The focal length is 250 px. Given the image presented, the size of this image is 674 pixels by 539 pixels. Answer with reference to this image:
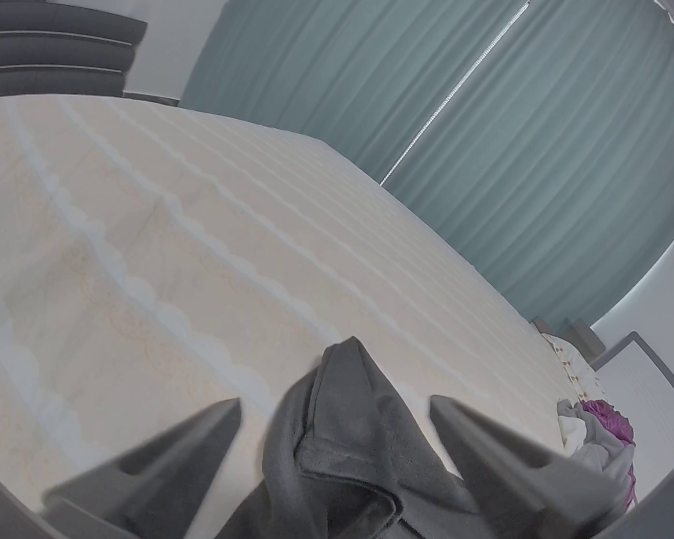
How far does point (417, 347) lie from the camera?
25.9 centimetres

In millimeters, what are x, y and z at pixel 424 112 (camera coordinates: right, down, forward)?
(456, -826, 1151)

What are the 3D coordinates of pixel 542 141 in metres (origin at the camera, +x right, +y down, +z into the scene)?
(1.077, -0.681, 1.005)

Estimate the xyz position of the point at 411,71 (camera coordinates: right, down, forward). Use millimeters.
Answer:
(387, -1038, 1088)

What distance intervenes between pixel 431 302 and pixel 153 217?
37.4cm

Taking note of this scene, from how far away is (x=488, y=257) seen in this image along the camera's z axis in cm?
132.3

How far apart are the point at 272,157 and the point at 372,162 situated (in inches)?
39.67

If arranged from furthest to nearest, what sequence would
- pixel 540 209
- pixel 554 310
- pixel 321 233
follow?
pixel 554 310 → pixel 540 209 → pixel 321 233

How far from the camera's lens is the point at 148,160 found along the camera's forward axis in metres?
0.216

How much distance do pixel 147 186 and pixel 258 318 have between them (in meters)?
0.162

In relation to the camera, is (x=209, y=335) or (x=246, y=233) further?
(x=246, y=233)

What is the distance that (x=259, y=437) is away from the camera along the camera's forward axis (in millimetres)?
104

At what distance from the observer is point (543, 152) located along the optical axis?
1.025 m

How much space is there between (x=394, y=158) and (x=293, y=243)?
48.55 inches

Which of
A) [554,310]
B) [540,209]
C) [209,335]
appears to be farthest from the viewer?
[554,310]

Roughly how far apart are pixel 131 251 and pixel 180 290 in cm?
4.4

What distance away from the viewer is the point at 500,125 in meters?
1.054

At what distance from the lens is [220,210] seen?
22.8cm

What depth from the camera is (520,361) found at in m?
0.478

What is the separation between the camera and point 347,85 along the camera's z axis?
1.209 metres

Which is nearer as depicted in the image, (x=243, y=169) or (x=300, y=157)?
(x=243, y=169)

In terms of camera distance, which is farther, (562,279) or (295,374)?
(562,279)

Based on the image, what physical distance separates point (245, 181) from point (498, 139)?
1.355 metres
